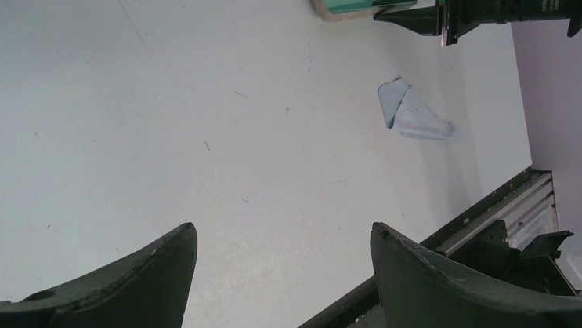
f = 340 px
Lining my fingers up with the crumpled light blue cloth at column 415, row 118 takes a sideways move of nineteen centimetres to the right.
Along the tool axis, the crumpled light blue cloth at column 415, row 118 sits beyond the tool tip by thirty-two centimetres.
